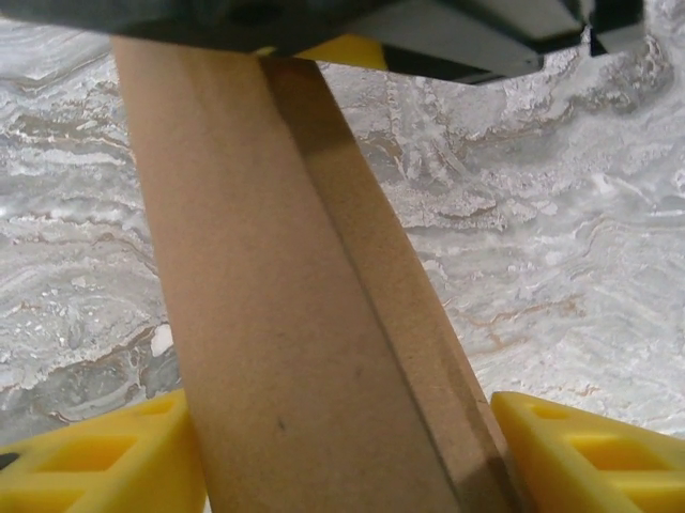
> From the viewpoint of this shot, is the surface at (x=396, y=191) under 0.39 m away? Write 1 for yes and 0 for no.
1
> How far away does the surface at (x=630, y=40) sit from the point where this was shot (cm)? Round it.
7 cm.
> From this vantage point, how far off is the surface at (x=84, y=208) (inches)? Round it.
12 in, roughly.
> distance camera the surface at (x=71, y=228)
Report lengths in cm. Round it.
The depth is 29 cm.
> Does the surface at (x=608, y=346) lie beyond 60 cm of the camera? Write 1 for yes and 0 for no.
0
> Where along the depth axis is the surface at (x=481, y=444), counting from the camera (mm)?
The camera is 66 mm from the surface at (x=481, y=444).
